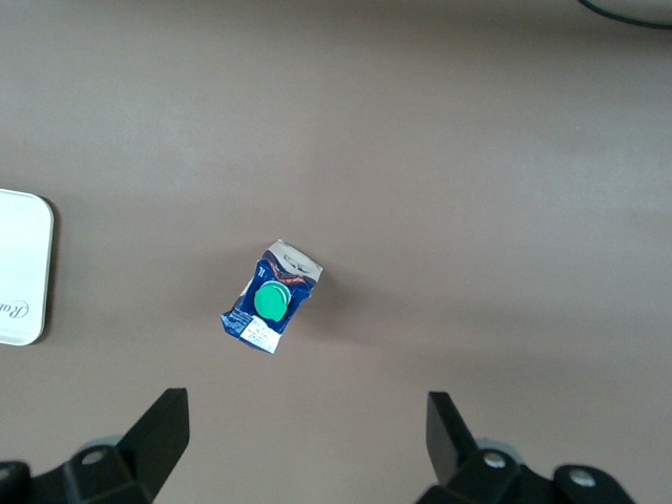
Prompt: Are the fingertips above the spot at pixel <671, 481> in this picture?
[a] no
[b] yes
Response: [b] yes

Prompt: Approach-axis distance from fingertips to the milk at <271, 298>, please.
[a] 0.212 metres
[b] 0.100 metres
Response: [a] 0.212 metres

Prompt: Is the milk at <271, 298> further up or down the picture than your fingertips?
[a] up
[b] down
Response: [a] up

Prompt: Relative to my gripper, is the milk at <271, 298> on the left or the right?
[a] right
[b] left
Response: [b] left

